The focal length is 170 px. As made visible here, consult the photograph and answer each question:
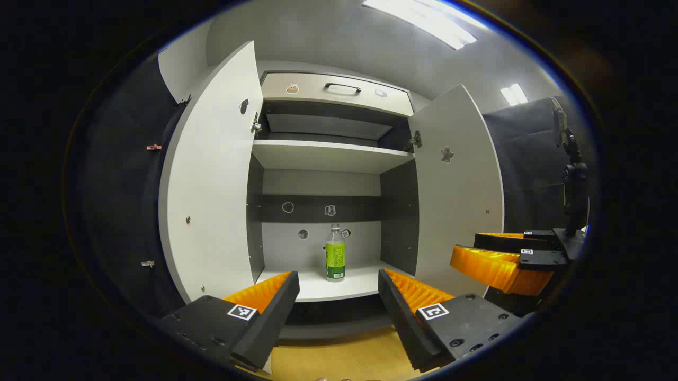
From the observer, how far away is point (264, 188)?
2.037ft

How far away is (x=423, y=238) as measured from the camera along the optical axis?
0.43 meters

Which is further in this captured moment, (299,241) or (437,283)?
(299,241)

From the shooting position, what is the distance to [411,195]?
0.51 metres

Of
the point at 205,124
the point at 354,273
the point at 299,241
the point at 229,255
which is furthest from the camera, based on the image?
the point at 299,241

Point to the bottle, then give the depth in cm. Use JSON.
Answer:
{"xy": [335, 258], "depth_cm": 48.0}

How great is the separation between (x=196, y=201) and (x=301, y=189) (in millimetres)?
499

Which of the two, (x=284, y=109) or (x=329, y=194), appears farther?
(x=329, y=194)

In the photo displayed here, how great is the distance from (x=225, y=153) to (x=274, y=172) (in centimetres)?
41.2

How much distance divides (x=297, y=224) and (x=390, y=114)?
0.57 m

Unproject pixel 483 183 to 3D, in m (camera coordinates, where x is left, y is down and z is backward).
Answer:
(-0.290, -0.021, -0.247)

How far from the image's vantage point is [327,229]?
0.66 metres

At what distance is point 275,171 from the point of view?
64.0 centimetres

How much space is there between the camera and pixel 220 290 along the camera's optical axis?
170 mm

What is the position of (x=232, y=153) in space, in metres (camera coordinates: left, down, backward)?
(0.197, -0.084, -0.264)

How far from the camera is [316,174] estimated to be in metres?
0.68

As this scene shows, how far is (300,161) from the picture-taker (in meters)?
0.56

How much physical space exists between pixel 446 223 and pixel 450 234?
0.04m
